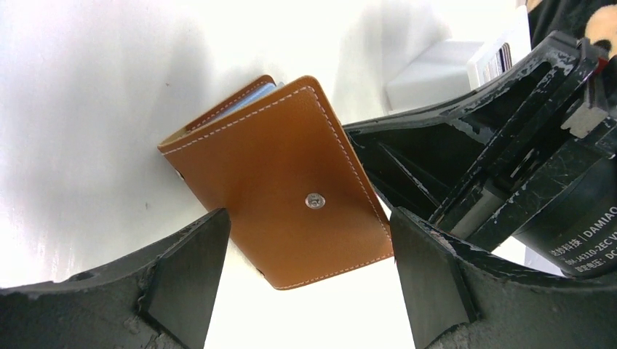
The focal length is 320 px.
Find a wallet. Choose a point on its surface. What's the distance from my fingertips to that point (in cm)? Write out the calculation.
Where the fingertips would meet: pixel (309, 214), depth ≈ 14.9 cm
Wallet: pixel (262, 156), depth ≈ 13.4 cm
Ahead = object depth - fingertip depth = 13.4 - 14.9 = -1.5 cm
Right of the fingertips ≈ -2.0 cm
Down from the fingertips ≈ -2.7 cm
Distance = √(ahead² + right² + down²) = √((-1.5)² + (-2.0)² + (-2.7)²) = 3.7 cm
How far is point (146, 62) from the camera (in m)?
0.14
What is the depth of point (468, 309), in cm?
7.4
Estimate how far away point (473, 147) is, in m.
0.14
